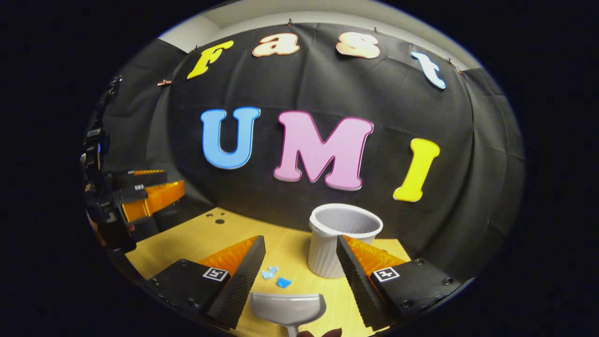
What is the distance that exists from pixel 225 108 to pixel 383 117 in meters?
0.643

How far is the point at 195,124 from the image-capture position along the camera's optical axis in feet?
1.968

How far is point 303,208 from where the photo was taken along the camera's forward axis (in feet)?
2.089

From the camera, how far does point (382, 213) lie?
1.868ft

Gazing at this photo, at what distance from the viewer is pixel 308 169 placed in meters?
0.569

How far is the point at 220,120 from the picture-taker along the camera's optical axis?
0.561 metres

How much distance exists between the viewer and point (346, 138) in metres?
0.501

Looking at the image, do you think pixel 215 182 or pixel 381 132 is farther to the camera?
pixel 215 182

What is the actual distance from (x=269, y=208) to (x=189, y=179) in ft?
1.841

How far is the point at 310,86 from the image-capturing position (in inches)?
18.14

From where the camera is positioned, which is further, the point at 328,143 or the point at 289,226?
the point at 289,226

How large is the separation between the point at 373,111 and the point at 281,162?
413mm

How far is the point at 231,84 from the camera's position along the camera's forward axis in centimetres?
50.1

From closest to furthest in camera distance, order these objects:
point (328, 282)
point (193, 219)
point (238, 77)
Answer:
point (328, 282) → point (238, 77) → point (193, 219)

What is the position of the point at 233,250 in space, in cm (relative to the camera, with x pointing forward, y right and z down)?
(10.5, -5.8, 7.8)

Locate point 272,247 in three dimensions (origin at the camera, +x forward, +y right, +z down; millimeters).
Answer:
(558, -122, 368)

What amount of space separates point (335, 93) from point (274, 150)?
1.104ft

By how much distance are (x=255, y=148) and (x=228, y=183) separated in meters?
0.259

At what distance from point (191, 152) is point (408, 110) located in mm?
1055

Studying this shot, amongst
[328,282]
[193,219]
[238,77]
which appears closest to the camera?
[328,282]

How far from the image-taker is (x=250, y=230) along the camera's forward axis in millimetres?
668

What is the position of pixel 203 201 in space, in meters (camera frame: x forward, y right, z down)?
(0.761, -0.592, 0.207)

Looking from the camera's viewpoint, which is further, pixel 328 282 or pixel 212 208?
pixel 212 208
